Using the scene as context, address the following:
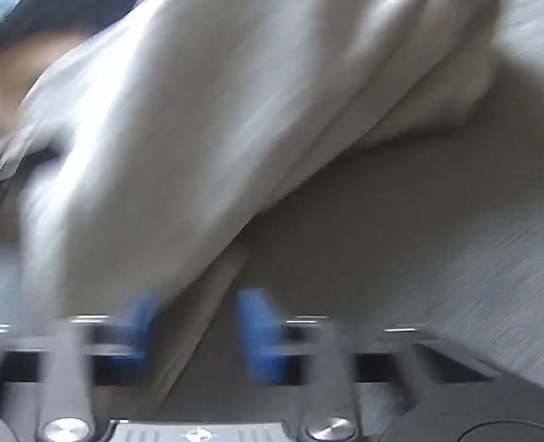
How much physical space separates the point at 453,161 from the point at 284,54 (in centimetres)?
13.4

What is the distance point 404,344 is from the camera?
93 millimetres

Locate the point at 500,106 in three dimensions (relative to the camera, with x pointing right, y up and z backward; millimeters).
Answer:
(154, 72, -266)

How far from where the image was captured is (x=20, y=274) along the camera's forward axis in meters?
0.33

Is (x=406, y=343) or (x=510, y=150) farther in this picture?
(x=510, y=150)

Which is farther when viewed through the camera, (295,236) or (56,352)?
(295,236)

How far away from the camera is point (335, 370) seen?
0.273 feet

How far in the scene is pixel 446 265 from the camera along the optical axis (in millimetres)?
226

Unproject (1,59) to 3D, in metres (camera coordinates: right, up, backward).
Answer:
(-0.278, 0.168, -0.388)

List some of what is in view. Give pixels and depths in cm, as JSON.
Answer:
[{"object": "ribbed hem", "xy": [198, 322], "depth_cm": 24.5}]

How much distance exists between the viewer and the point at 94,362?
0.268ft

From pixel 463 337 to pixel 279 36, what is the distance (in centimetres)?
16.1

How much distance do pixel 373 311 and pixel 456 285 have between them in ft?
0.15

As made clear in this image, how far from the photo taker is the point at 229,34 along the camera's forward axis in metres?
0.18

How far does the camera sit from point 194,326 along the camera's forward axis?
24.4 cm

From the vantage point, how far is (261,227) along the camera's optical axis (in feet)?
0.91

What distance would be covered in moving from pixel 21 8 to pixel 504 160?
18.06 inches

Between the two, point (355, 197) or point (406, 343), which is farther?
point (355, 197)
